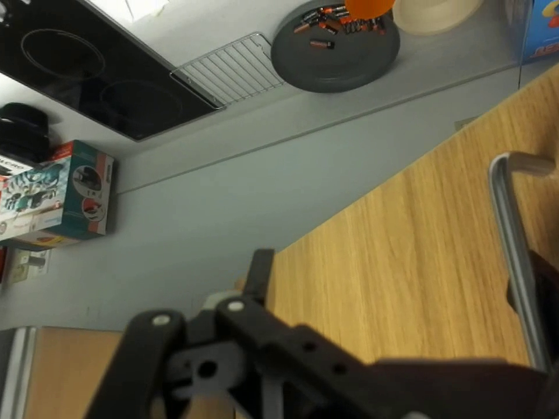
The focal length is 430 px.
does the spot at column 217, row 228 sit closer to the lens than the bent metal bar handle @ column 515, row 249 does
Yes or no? no
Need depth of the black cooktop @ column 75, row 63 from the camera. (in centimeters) Approximately 92.2cm.
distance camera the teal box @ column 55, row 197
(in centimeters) Close to 114.8cm.
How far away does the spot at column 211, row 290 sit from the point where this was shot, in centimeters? Looks like 103.4cm.
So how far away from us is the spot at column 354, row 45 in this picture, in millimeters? The depth is 862mm.
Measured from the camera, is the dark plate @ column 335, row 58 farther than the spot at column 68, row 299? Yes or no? no
